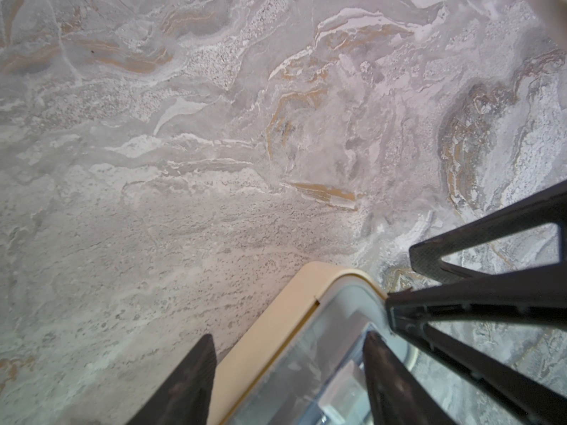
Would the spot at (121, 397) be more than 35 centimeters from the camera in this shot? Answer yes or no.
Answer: no
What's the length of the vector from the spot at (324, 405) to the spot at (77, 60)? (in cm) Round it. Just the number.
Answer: 23
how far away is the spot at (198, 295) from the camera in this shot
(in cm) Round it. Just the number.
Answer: 15
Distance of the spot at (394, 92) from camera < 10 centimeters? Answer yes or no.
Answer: no
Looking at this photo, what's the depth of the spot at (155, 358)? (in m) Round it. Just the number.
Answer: 0.15
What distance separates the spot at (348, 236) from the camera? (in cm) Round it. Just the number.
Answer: 17
